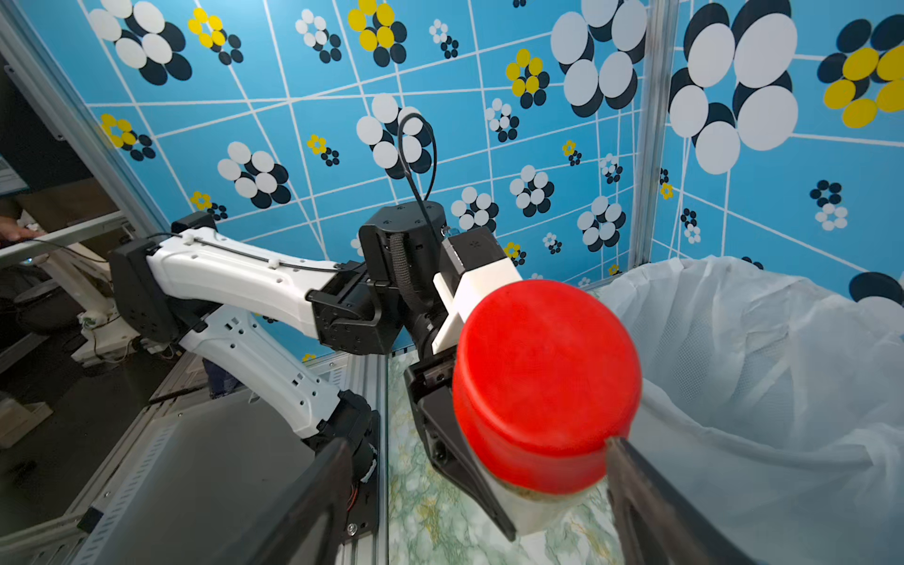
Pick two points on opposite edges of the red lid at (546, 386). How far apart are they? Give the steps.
True span ≈ 5.6 cm
Edges: (456, 361), (636, 411)
Span in the image = √((636 − 456)² + (411 − 361)²) = 187 px
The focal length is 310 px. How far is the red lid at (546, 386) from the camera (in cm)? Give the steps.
Distance = focal length × true span ÷ span in the image = 310 × 5.6 ÷ 187 = 9.3 cm
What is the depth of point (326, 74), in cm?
52.7
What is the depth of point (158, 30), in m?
0.458
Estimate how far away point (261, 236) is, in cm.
61.4
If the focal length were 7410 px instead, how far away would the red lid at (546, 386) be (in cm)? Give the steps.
Distance = focal length × true span ÷ span in the image = 7410 × 5.6 ÷ 187 = 221.9 cm
